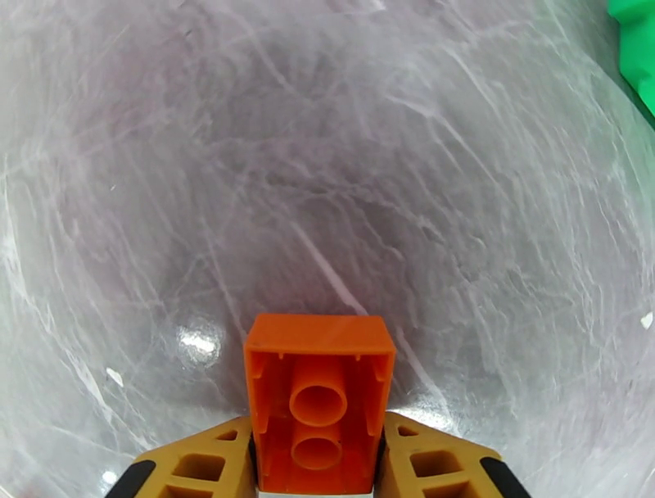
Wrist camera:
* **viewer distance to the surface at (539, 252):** 9 cm
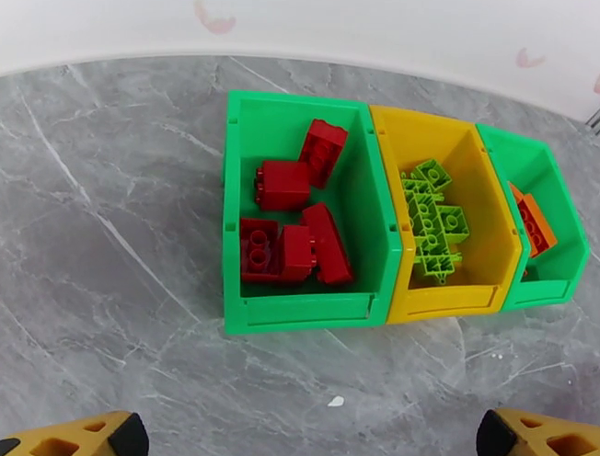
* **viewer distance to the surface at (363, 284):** 30 cm
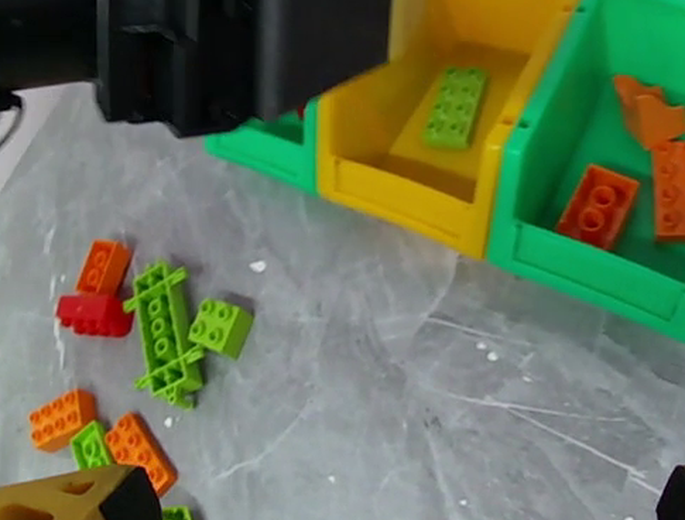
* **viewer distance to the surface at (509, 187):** 28 cm
